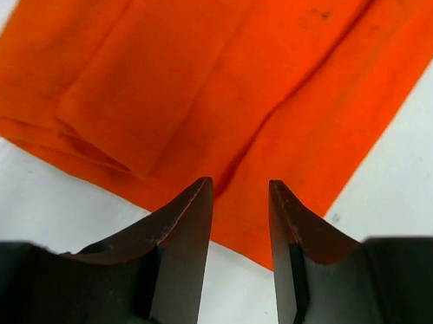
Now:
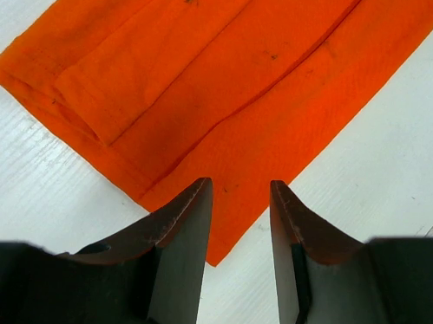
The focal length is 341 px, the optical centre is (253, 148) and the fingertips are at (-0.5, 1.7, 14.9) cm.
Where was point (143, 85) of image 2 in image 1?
[172, 88]
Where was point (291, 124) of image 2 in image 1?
[356, 97]
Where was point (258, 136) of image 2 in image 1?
[318, 120]
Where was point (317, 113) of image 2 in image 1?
[383, 77]
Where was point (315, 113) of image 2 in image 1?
[381, 79]
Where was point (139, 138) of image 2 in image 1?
[181, 155]
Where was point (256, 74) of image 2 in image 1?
[306, 42]
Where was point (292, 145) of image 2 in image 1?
[358, 123]
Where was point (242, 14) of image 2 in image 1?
out of view
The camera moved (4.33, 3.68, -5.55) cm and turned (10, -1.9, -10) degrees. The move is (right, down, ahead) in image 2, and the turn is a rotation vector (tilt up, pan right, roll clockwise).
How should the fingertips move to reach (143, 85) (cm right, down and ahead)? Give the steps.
In image 1: (172, 88)
Lens distortion: small
Corrected for the turn = (172, 88) rotated by (-10, 1.9, 10) degrees = (191, 136)
Parallax in y = 136 - 85 = 51 px
Pixels from centre = 136 - 148 = -12 px
Depth = (focal length × move down - pixels from centre × move ahead) / parallax = (341 × 3.68 - (-12) × (-5.55)) / 51 = (1254.88 - 66.6) / 51 = 1188.28 / 51 = 23.3 cm
Right of the camera = (x - centre x) × depth / focal length = (143 - 253) × 23.3 / 341 = -7.5 cm
Down from the camera = (y - centre y) × depth / focal length = (85 - 148) × 23.3 / 341 = -4.3 cm
From the fingertips = (right, down, depth) - fingertips = (-7.5, -4.3, 23.3) - (-0.5, 1.7, 14.9) = (-7.0, -6.0, 8.4) cm
Between the fingers? no
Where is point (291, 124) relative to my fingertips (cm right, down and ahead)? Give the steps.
In image 1: (356, 97)
Lens distortion: small
Corrected for the turn = (356, 97) rotated by (-10, 1.9, 10) degrees = (370, 176)
Parallax in x = 370 - 291 = 79 px
Pixels from centre = 370 - 253 = 117 px
Depth = (focal length × move right - pixels from centre × move ahead) / parallax = (341 × 4.33 - 117 × (-5.55)) / 79 = (1476.53 - (-649.35)) / 79 = 2125.88 / 79 = 26.9 cm
Right of the camera = (x - centre x) × depth / focal length = (291 - 253) × 26.9 / 341 = 3.0 cm
Down from the camera = (y - centre y) × depth / focal length = (124 - 148) × 26.9 / 341 = -1.9 cm
From the fingertips = (right, down, depth) - fingertips = (3.0, -1.9, 26.9) - (-0.5, 1.7, 14.9) = (3.5, -3.6, 12.0) cm
Between the fingers? no
